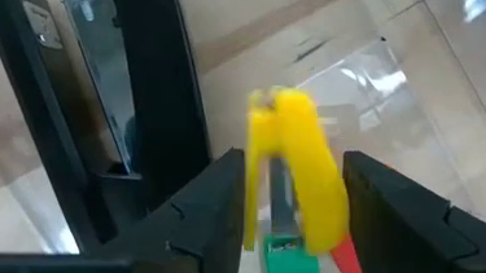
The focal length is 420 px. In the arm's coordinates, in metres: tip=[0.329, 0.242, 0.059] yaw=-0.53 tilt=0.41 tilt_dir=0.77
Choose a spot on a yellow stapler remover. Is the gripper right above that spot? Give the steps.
Yellow stapler remover: at (296, 168)
Where the gripper would land: (295, 177)
Offset right in the image ≈ -0.003 m
Offset up in the image ≈ 0.004 m
Image right, in the arm's axes = (cos(yaw), sin(yaw)) = (cos(-0.53), sin(-0.53)) = (0.863, -0.506)
Image up, in the arm's axes = (-sin(yaw), cos(yaw)) = (0.506, 0.863)
Move = offset right · image right + offset up · image up = -0.003 · (0.863, -0.506) + 0.004 · (0.506, 0.863) = (-0.001, 0.005) m
Goal = tip + move = (0.329, 0.242) + (-0.001, 0.005) = (0.328, 0.247) m
Distance to move = √((-0.001)² + 0.005²) = 0.005 m
Lined up (within 0.02 m)? 0.005 < 0.02, so yes
